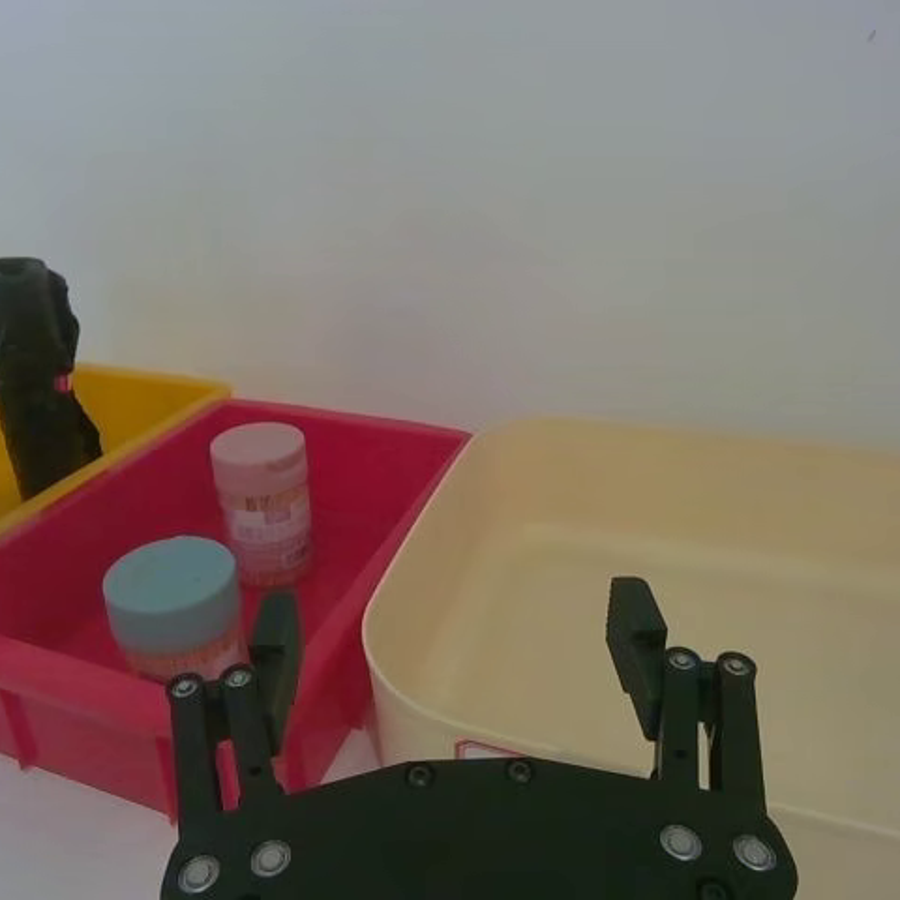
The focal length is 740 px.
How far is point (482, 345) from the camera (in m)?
0.512
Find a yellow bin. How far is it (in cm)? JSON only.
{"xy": [132, 407], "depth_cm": 52.6}
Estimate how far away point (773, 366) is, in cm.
45.4
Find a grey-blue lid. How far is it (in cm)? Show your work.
Pixel: (173, 600)
Endpoints: (107, 610), (237, 581)
Size in the image = √((237 − 107)² + (610 − 581)²) = 133 px
Physical size ≈ 4.7 cm
Distance from the camera = focal length × physical size ÷ size in the image = 740 × 4.7 ÷ 133 = 26.2 cm
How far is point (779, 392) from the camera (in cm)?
45.9
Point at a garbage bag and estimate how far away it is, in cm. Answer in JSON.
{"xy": [23, 310], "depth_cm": 40.8}
